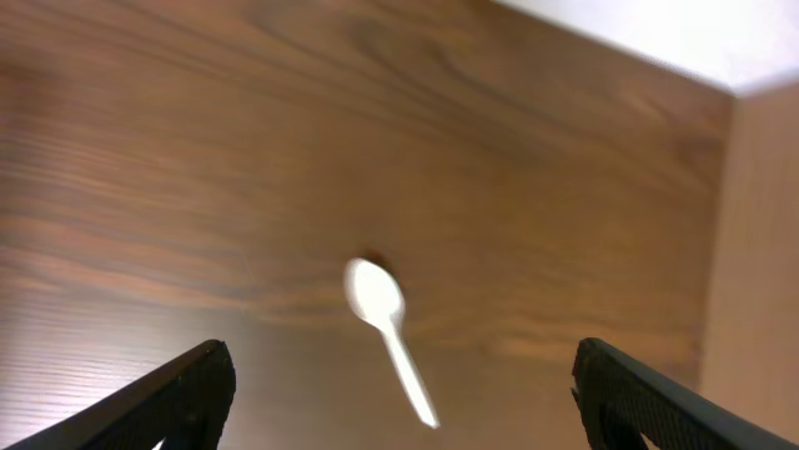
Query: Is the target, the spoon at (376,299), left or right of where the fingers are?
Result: left
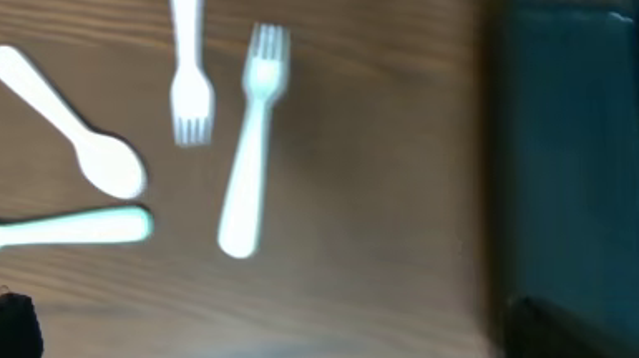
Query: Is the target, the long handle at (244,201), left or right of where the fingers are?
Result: left
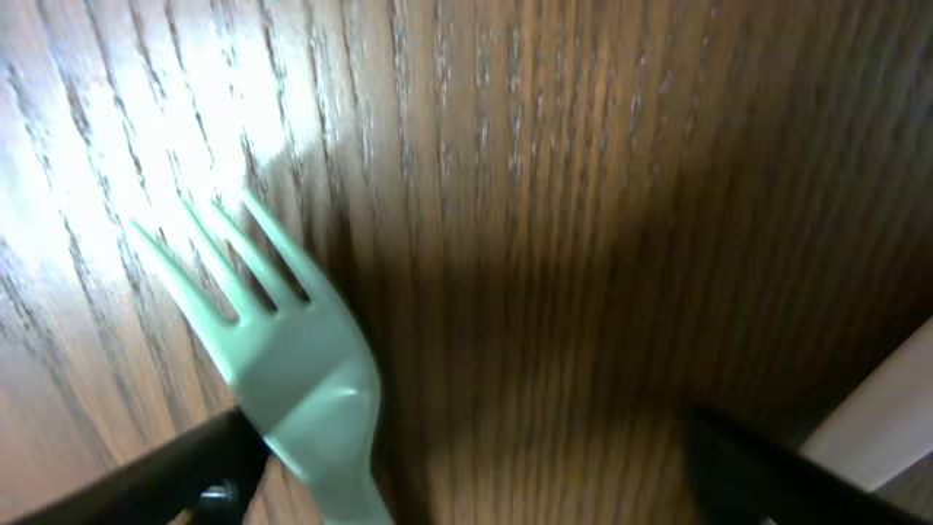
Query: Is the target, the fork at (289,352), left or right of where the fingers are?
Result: left
